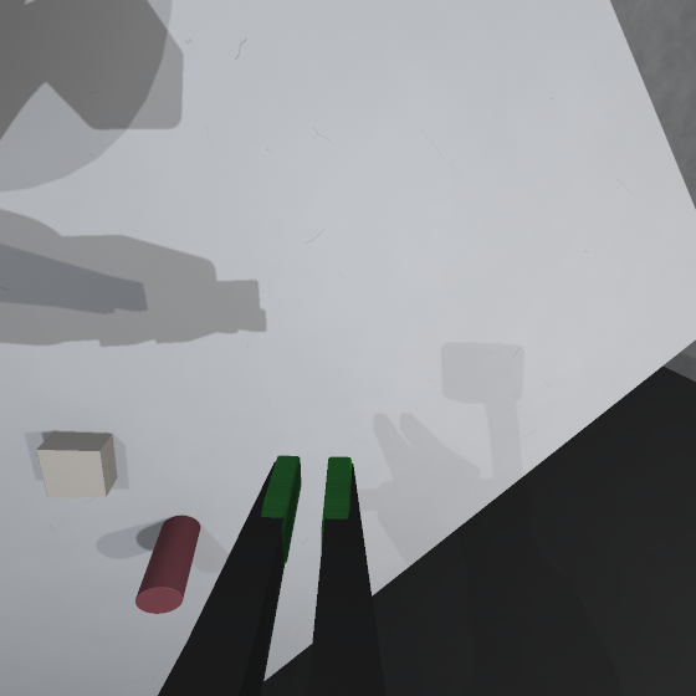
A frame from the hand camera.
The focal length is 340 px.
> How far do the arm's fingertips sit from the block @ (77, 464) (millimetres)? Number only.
183
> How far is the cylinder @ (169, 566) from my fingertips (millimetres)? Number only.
191
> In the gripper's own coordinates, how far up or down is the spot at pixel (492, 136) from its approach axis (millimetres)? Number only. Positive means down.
-110
